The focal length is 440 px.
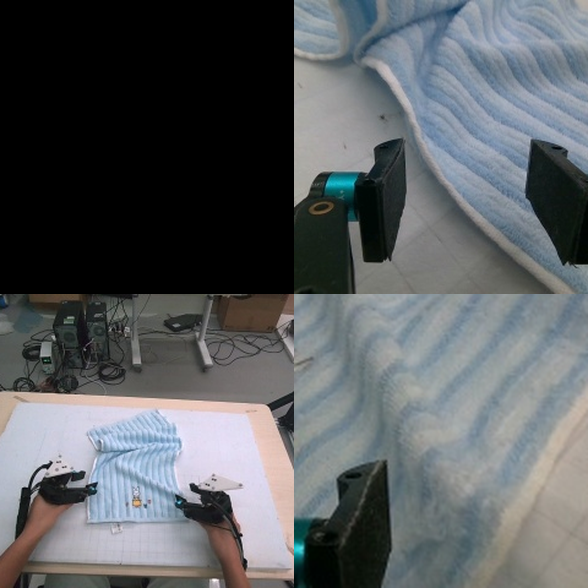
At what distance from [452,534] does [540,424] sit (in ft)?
0.190

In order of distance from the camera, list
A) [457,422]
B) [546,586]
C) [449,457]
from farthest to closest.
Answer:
1. [457,422]
2. [449,457]
3. [546,586]

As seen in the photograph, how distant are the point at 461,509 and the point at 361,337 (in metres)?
0.095

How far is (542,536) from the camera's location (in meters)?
0.134

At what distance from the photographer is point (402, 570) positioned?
12.8cm

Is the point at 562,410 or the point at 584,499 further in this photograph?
the point at 562,410

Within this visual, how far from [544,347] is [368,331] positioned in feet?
0.250

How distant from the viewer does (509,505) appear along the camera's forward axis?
0.138m

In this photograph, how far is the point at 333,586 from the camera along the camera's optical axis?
0.227 ft

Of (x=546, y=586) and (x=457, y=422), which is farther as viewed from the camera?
(x=457, y=422)

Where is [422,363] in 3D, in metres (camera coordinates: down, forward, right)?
(-0.032, 0.187, -0.008)

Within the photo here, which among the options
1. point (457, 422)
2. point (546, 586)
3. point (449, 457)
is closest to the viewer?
point (546, 586)

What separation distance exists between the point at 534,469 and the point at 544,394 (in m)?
0.039

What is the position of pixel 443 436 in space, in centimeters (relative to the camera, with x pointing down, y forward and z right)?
(-0.1, 15.3, 0.1)

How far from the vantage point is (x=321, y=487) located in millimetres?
151

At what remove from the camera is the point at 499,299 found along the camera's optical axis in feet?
0.695

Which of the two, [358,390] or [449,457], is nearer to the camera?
[449,457]

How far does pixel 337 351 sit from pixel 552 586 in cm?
13.6

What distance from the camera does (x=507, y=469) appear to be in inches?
5.91

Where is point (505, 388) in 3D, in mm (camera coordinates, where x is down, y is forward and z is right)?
(-21, 179, 26)

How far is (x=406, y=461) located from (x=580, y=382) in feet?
0.270

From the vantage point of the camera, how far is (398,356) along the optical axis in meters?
0.184

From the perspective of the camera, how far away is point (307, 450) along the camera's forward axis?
16.3cm
